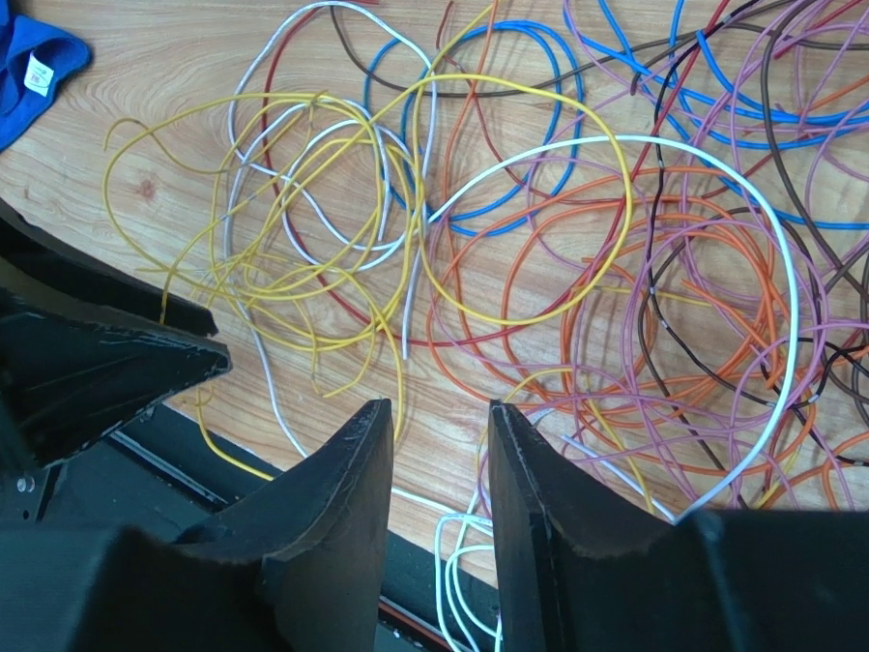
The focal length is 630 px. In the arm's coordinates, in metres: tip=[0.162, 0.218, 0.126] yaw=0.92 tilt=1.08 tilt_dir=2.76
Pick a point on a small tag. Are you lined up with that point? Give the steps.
Small tag: at (37, 80)
Spot straight below the gripper: (567, 422)
Offset right in the picture ≈ -0.360 m
Offset up in the picture ≈ 0.239 m
Picture right, in the arm's axes = (cos(yaw), sin(yaw)) = (cos(0.92), sin(0.92)) = (0.606, 0.796)
Picture up, in the arm's axes = (-sin(yaw), cos(yaw)) = (-0.796, 0.606)
Move = offset right · picture right + offset up · picture up = -0.360 · (0.606, 0.796) + 0.239 · (-0.796, 0.606) = (-0.408, -0.142) m
New position = tip + move = (0.162, 0.218) + (-0.408, -0.142) = (-0.246, 0.076) m
Distance to move = √((-0.408)² + (-0.142)²) = 0.432 m
Lined up (within 0.02 m)? 0.432 ≥ 0.02, so no
